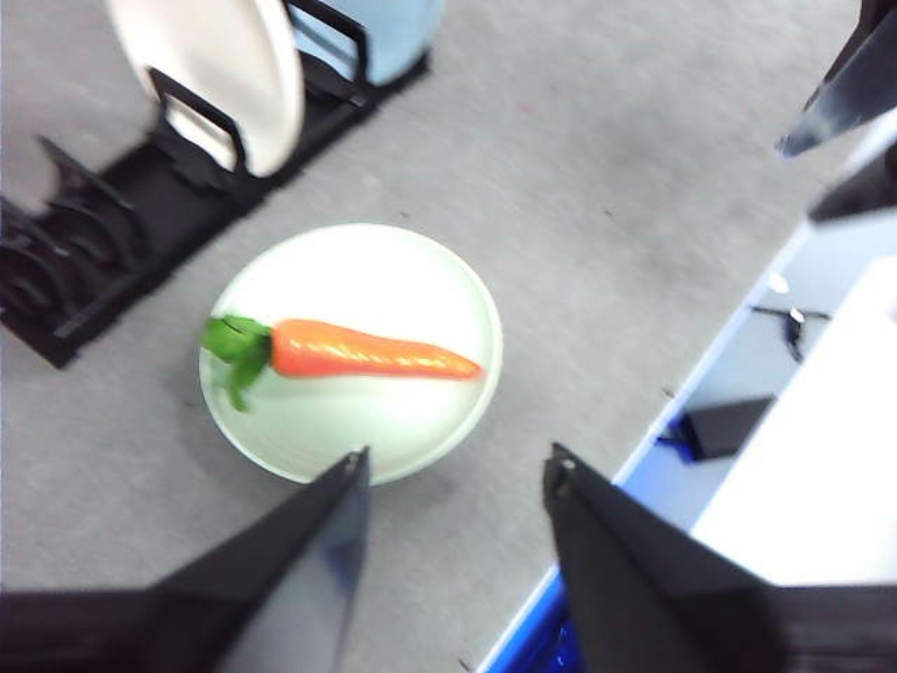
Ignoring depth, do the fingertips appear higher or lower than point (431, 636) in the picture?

higher

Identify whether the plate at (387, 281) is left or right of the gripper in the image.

left

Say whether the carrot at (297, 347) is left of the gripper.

yes

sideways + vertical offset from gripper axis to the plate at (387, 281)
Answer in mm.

left: 54 millimeters / down: 57 millimeters

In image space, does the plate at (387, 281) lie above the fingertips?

yes

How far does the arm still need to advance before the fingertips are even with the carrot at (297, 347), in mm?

281 millimeters

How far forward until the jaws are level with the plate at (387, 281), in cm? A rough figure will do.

35 centimeters

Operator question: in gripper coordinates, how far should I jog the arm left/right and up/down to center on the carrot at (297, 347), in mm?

left: 108 millimeters / down: 83 millimeters

